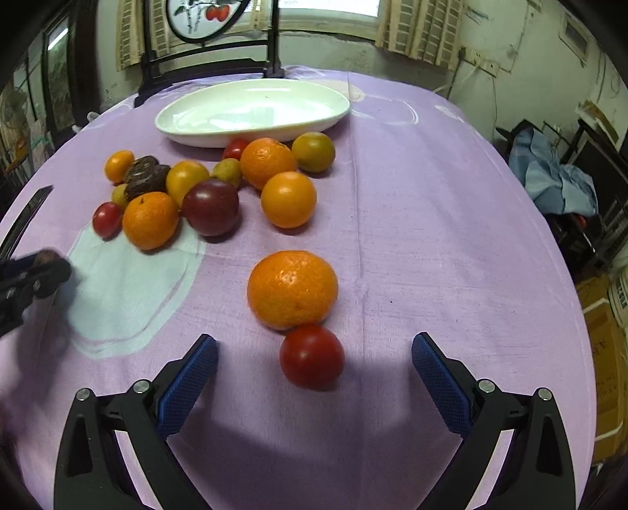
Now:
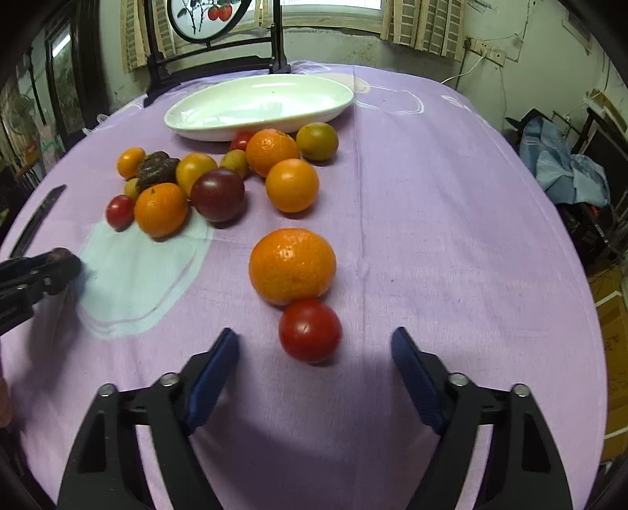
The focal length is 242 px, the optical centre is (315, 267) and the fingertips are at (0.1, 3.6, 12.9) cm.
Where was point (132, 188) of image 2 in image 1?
[120, 194]
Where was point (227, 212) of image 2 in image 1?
[221, 226]
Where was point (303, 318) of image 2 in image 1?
[305, 344]
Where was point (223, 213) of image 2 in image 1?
[217, 227]
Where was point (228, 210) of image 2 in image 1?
[222, 225]
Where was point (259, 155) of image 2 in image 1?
[255, 166]
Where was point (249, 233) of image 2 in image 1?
[243, 249]
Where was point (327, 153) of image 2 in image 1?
[323, 165]
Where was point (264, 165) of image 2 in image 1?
[260, 176]
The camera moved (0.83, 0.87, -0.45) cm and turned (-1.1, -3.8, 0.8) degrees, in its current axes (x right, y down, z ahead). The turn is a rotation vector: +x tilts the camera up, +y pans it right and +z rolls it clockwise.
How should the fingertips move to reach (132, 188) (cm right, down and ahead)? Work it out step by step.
In image 1: (120, 194)
Lens distortion: too large to triangulate
Depth: about 16.7 cm
Right of the camera: about -16.9 cm
Down from the camera: about -7.3 cm
Offset = (right, down, depth) - fingertips = (-16.9, -7.3, 16.7) - (0.1, 3.6, 12.9) = (-17.0, -10.9, 3.8) cm
Would closing now pinch that exact spot? no
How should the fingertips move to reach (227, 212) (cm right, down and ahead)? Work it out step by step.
In image 1: (221, 226)
Lens distortion: small
With the camera's turn undone = (221, 226) rotated by (1.1, 3.8, -0.8) degrees = (238, 223)
Parallax in x = 238 - 227 = 11 px
Pixels from centre = 238 - 315 = -77 px
Depth = (focal length * move right - pixels from centre * move ahead) / parallax = (242 * 0.83 - (-77) * (-0.45)) / 11 = (200.86 - 34.65) / 11 = 166.21 / 11 = 15.1 cm
Right of the camera: about -5.8 cm
Down from the camera: about -3.7 cm
Offset = (right, down, depth) - fingertips = (-5.8, -3.7, 15.1) - (0.1, 3.6, 12.9) = (-5.9, -7.3, 2.2) cm
Would closing now pinch that exact spot? no
